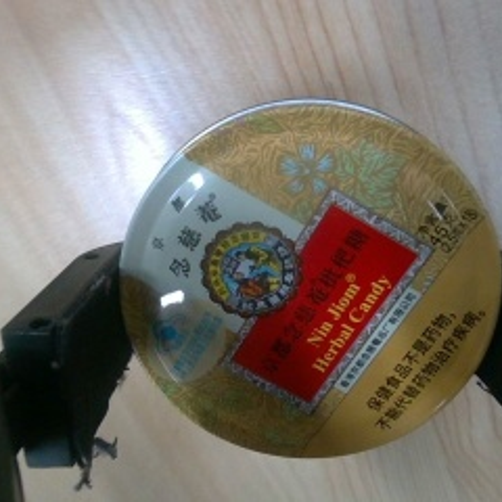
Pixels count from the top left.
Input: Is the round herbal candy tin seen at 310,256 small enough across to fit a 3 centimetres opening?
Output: Nope
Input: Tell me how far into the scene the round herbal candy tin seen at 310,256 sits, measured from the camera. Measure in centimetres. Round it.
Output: 8 centimetres
